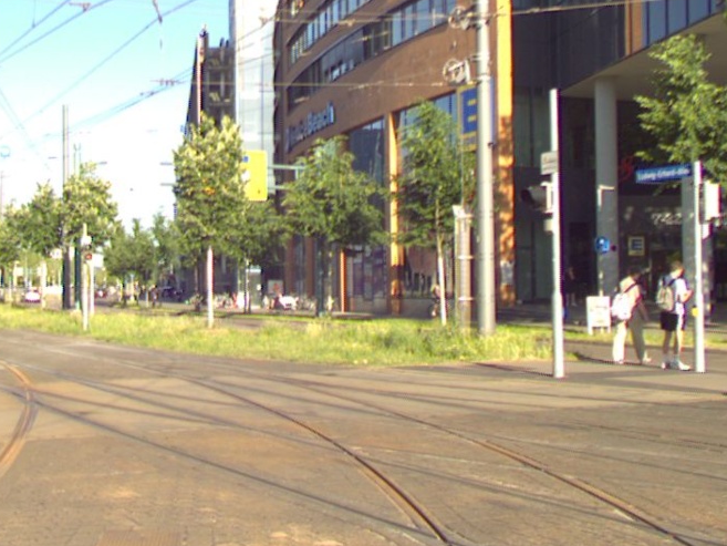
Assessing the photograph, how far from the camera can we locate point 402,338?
80.0ft

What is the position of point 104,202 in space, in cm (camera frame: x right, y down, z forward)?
(-1005, -270, 4214)

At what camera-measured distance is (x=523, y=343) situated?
74.3 ft

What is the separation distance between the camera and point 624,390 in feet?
47.2

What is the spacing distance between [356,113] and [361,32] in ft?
14.2

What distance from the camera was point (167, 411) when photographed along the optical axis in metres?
12.0

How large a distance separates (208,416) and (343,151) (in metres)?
39.1

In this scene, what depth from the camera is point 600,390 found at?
14468 mm

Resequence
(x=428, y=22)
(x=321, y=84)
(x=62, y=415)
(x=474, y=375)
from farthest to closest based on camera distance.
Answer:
(x=321, y=84)
(x=428, y=22)
(x=474, y=375)
(x=62, y=415)

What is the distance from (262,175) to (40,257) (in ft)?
39.3

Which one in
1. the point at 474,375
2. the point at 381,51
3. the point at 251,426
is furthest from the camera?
the point at 381,51

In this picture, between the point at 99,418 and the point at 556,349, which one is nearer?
the point at 99,418

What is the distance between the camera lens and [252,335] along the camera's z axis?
2824 cm

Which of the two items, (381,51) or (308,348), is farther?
(381,51)

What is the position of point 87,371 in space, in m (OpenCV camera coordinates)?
(-4.56, 1.60, 17.97)

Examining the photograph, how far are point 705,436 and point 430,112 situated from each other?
105ft

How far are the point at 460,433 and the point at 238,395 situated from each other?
4034mm

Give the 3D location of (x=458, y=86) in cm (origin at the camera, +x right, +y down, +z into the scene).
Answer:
(404, -820, 5223)

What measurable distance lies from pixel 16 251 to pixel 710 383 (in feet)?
173

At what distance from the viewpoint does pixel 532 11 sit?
175ft

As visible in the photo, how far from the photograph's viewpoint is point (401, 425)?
10860mm

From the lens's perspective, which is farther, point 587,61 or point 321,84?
point 321,84

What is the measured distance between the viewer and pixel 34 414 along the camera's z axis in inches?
470
